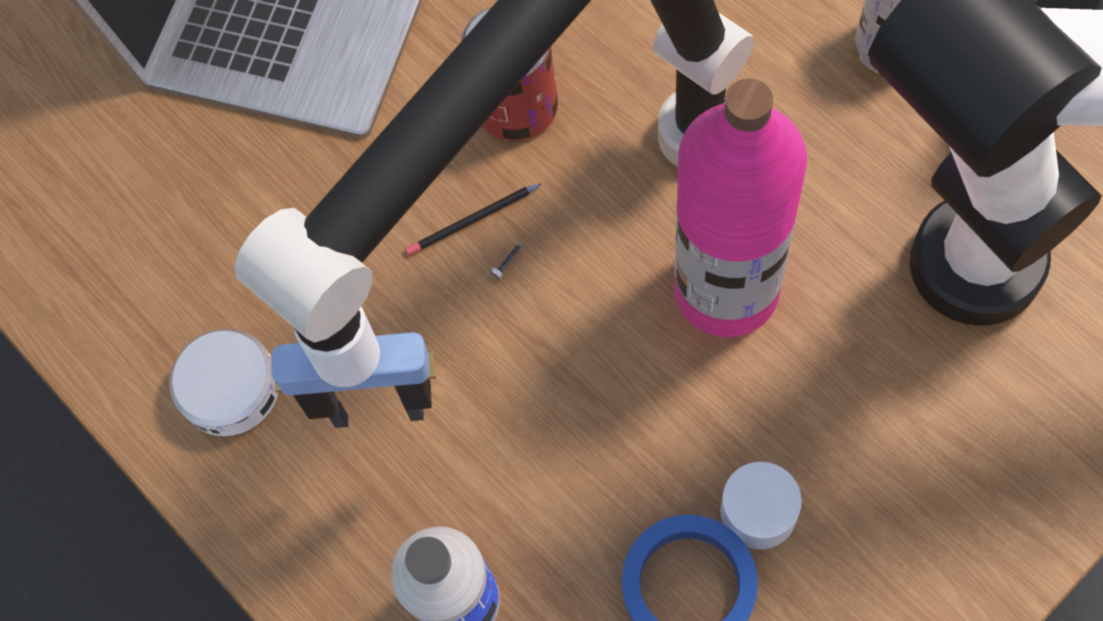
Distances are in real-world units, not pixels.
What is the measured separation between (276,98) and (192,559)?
2.369ft

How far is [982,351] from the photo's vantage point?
1.144 metres

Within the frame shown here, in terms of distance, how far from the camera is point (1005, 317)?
3.729ft

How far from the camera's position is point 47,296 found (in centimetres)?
122.1

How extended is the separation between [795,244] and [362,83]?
411mm

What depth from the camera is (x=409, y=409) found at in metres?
1.004

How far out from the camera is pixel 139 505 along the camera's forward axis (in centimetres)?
177.8

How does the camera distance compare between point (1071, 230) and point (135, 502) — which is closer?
point (1071, 230)

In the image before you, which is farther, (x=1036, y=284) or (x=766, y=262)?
(x=1036, y=284)

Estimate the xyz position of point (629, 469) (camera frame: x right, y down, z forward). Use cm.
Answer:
(6.2, 12.7, 112.8)

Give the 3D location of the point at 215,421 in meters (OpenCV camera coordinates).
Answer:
(-0.270, 0.089, 1.131)

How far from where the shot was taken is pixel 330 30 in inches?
50.73

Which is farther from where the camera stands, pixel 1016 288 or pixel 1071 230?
pixel 1016 288

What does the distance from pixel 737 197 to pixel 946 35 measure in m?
0.235

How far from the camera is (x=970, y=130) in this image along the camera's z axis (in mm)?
731

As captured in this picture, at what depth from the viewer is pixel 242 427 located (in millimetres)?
1147

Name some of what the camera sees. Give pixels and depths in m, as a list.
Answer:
- bottle [736,210]: 0.947 m
- cylinder [761,504]: 1.069 m

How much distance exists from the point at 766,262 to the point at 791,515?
7.63 inches
